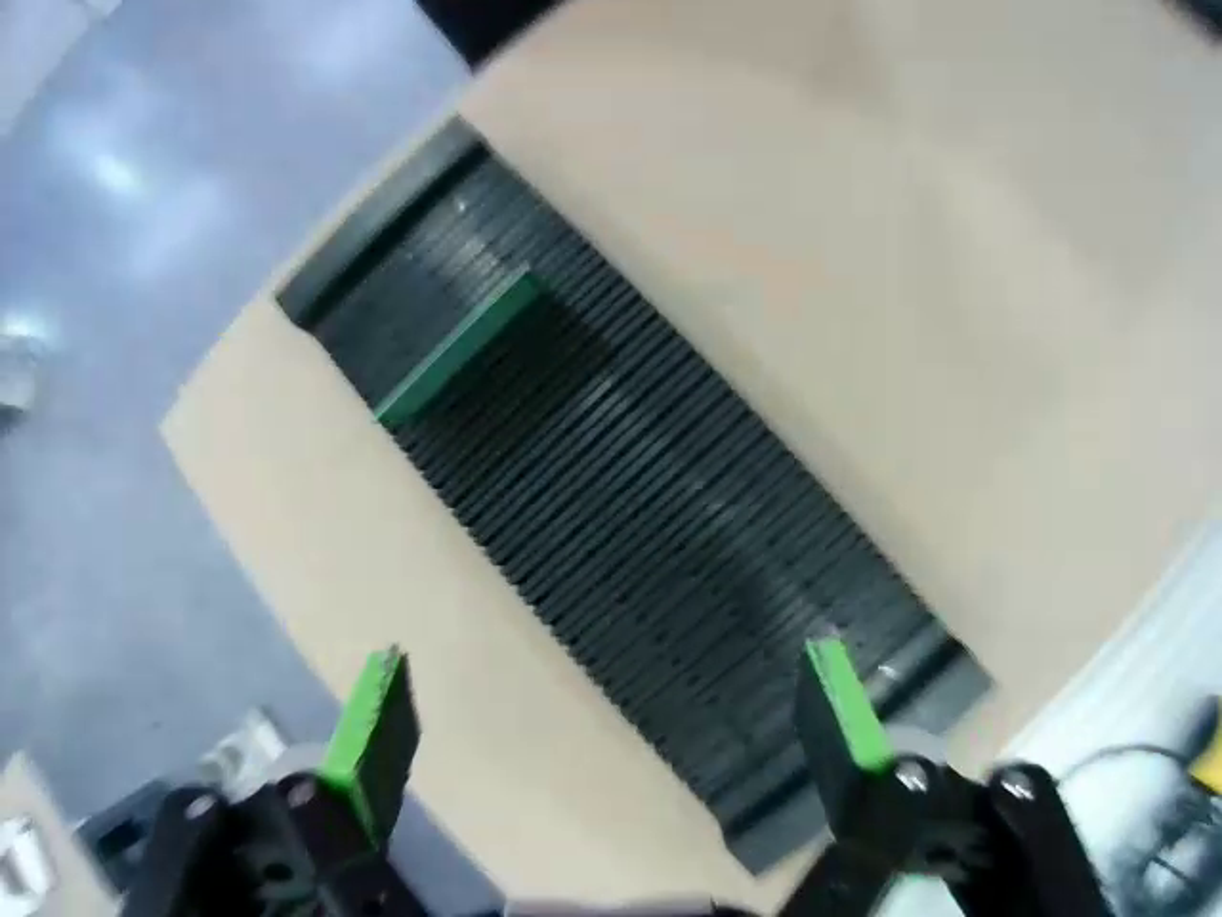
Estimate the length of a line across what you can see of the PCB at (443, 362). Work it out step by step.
Actual span: about 12.3 cm
Opposite edges: (382, 422), (534, 275)
Span in the image = sqrt((534 - 382)^2 + (422 - 275)^2) = 211 px
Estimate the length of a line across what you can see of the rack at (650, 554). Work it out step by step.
Actual span: about 17.2 cm
Opposite edges: (510, 581), (733, 393)
Span in the image = sqrt((733 - 510)^2 + (581 - 393)^2) = 292 px
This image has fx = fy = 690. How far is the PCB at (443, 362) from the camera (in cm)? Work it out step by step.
Depth = focal length * actual span / span in the image = 690 * 12.3 / 211 = 40.2 cm
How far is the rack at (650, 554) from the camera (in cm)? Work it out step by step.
Depth = focal length * actual span / span in the image = 690 * 17.2 / 292 = 40.6 cm
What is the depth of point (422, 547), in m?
0.429
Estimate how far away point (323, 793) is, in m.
0.099
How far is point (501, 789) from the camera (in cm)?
41.3
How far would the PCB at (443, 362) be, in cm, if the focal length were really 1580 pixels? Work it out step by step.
Depth = focal length * actual span / span in the image = 1580 * 12.3 / 211 = 92.1 cm
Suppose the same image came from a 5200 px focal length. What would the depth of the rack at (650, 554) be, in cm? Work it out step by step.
Depth = focal length * actual span / span in the image = 5200 * 17.2 / 292 = 306.3 cm
